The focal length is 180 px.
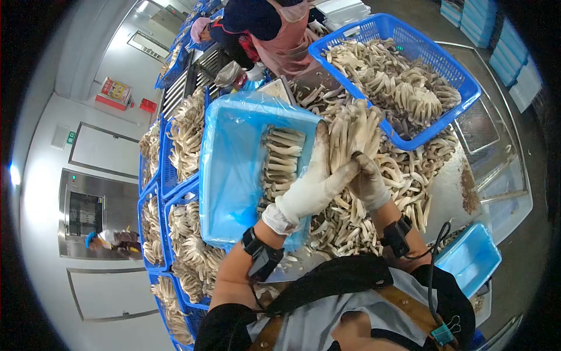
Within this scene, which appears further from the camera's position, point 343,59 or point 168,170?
point 168,170

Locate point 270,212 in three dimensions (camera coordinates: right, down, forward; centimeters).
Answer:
(-2.5, 4.9, 27.7)

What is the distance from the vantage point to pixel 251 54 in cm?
97.8

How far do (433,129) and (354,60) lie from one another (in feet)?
1.204

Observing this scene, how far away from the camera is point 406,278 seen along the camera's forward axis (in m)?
0.226

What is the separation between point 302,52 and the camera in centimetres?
83.5

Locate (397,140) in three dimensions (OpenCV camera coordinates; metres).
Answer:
(0.295, -0.107, 0.404)

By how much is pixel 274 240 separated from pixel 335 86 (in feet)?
2.296

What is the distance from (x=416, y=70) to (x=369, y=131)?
0.530 m

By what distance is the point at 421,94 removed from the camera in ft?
1.272

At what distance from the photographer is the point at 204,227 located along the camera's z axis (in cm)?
46.1

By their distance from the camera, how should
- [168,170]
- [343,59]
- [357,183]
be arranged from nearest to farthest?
1. [357,183]
2. [343,59]
3. [168,170]

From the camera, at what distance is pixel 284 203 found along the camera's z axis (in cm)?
26.7

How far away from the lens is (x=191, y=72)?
1.439 meters

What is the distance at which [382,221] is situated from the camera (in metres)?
0.326

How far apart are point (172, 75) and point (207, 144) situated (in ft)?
6.465

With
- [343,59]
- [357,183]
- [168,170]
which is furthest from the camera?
[168,170]

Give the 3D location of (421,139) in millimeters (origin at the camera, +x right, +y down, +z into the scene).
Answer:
(371, -115, 380)

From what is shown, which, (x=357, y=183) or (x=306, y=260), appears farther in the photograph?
(x=306, y=260)

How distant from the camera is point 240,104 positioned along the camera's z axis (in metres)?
0.396

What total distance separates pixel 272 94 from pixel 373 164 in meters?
0.560

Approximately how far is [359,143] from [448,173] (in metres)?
0.482

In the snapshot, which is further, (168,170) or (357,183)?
(168,170)
